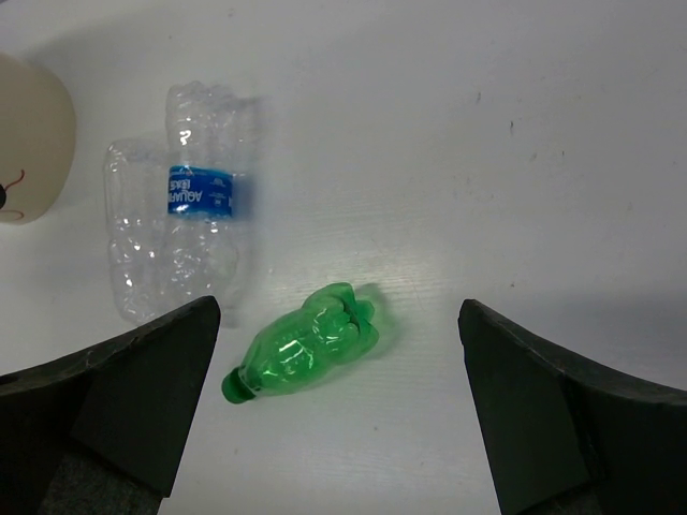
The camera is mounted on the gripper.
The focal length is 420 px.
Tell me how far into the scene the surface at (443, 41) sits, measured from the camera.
0.341 m.

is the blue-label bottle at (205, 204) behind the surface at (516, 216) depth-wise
yes

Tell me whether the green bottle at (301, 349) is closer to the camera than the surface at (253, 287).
yes

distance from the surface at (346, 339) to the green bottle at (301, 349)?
About 0.037 m.

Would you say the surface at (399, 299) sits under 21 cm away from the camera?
no

